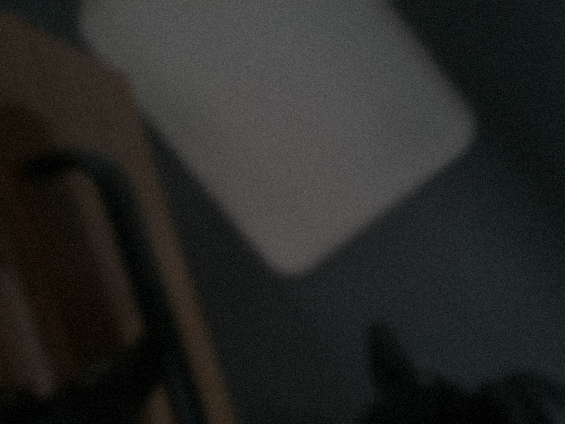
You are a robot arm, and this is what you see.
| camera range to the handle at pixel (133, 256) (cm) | 12.4 |
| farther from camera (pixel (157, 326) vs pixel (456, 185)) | pixel (456, 185) |
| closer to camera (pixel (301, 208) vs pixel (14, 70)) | pixel (14, 70) |
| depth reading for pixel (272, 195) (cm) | 38.6 |
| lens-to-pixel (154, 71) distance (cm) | 37.7 |
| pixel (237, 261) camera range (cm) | 40.4 |
